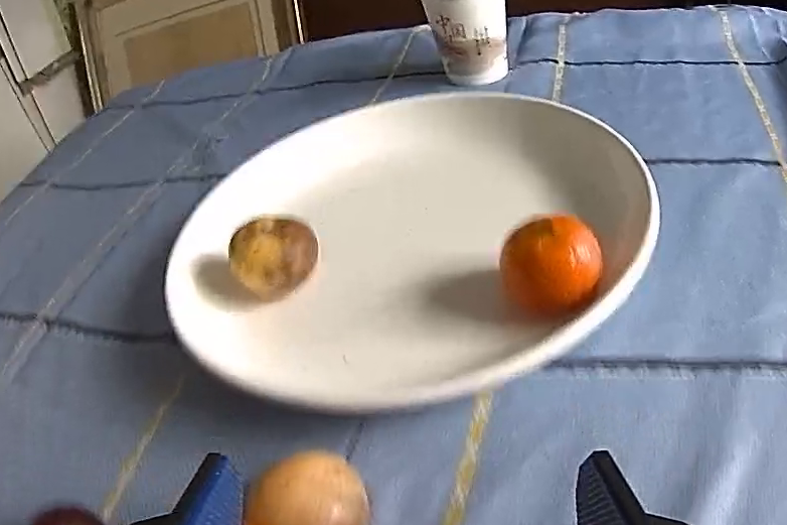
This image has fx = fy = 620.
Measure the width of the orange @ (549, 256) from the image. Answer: 4.3 cm.
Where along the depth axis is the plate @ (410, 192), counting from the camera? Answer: 37.6 cm.
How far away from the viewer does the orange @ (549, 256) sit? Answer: 25.3 cm.
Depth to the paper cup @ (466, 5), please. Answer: 44.3 cm.
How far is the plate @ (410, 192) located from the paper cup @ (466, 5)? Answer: 18.3 cm.
